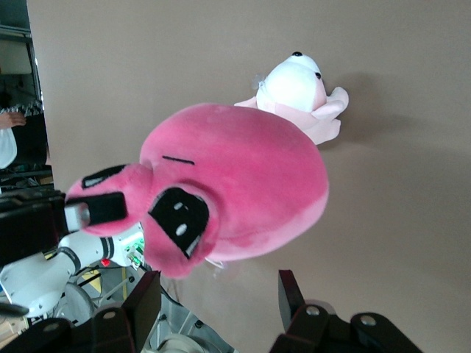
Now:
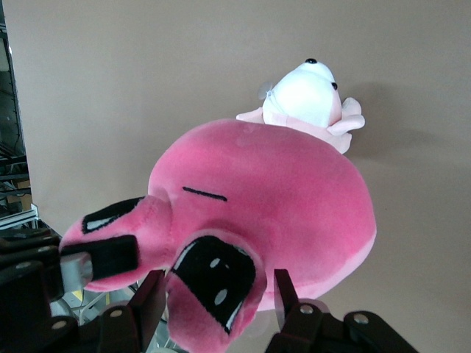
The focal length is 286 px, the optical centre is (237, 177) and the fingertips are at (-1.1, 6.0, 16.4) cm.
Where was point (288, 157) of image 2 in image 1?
[247, 130]
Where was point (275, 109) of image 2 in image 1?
[266, 97]
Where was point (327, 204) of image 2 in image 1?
[276, 167]
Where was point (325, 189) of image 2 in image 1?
[276, 155]
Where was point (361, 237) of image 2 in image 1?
[309, 195]
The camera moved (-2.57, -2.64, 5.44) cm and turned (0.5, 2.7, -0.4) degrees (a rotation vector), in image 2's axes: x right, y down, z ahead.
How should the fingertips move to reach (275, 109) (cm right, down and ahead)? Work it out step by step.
Match in image 1: (266, 97)
Lens distortion: small
Without the rotation = (266, 97) rotated by (-0.5, -2.7, 0.4) degrees = (253, 100)
Parallax in x = 253 − 275 = -22 px
Pixels from centre = 253 − 237 = 16 px
Depth = (focal length × move right − pixels from centre × move ahead) / parallax = (286 × (-2.57) − 16 × 5.44) / (-22) = (-735.02 − 87.04) / (-22) = -822.06 / (-22) = 37.4 cm
Right of the camera = (x − centre x) × depth / focal length = (275 − 237) × 37.4 / 286 = 5.0 cm
Down from the camera = (y − centre y) × depth / focal length = (109 − 177) × 37.4 / 286 = -8.9 cm
From the fingertips = (right, down, depth) − fingertips = (5.0, -8.9, 37.4) − (-1.1, 6.0, 16.4) = (6.1, -14.9, 21.0) cm
Between the fingers? no
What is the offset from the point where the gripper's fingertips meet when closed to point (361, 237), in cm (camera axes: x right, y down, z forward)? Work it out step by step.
Match in image 1: (309, 195)
Lens distortion: small
Without the rotation = (309, 195) rotated by (-0.5, -2.7, 0.4) degrees = (295, 198)
Parallax in x = 295 − 361 = -66 px
Pixels from centre = 295 − 237 = 58 px
Depth = (focal length × move right − pixels from centre × move ahead) / parallax = (286 × (-2.57) − 58 × 5.44) / (-66) = (-735.02 − 315.52) / (-66) = -1050.54 / (-66) = 15.9 cm
Right of the camera = (x − centre x) × depth / focal length = (361 − 237) × 15.9 / 286 = 6.9 cm
Down from the camera = (y − centre y) × depth / focal length = (237 − 177) × 15.9 / 286 = 3.3 cm
From the fingertips = (right, down, depth) − fingertips = (6.9, 3.3, 15.9) − (-1.1, 6.0, 16.4) = (8.0, -2.7, -0.5) cm
Between the fingers? no
